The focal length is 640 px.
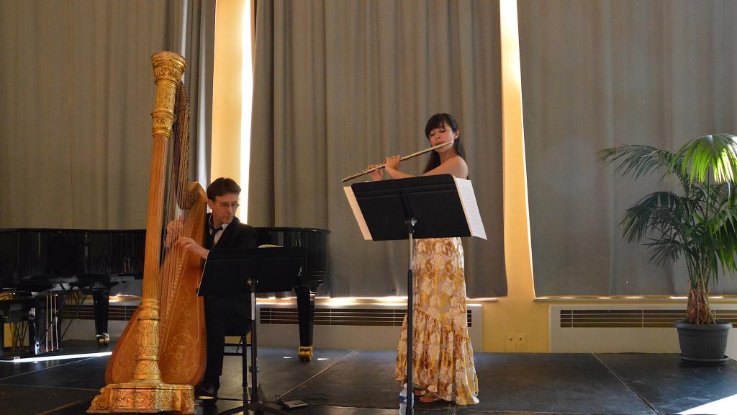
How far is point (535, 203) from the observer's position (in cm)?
454

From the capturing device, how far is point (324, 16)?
4.99m

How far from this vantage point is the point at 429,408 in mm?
2939

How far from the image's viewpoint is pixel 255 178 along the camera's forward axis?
4.98m

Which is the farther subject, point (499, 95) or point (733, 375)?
point (499, 95)

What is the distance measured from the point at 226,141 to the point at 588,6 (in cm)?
301

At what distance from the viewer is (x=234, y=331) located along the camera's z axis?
321 centimetres

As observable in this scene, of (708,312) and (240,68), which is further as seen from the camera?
(240,68)

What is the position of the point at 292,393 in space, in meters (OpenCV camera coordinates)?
(-0.39, 0.97, 3.31)

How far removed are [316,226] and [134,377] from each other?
2.44 metres

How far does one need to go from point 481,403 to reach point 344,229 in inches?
81.4

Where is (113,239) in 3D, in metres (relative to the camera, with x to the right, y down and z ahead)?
(-1.63, 0.20, 4.07)

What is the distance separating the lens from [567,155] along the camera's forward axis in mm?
4535

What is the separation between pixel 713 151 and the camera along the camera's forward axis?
3.68 m

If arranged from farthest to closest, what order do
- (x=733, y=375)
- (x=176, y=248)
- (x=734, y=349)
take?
(x=734, y=349), (x=733, y=375), (x=176, y=248)

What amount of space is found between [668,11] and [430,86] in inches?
68.5

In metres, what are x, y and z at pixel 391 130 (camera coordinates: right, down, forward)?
(0.18, -0.58, 4.80)

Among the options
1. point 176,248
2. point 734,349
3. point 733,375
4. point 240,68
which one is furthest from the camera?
point 240,68

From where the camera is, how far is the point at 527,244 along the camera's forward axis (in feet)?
15.4

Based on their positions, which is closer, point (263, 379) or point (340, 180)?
point (263, 379)

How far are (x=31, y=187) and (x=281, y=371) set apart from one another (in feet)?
10.2

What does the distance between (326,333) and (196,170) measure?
1.68 metres

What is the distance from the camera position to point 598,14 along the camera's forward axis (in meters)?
4.55
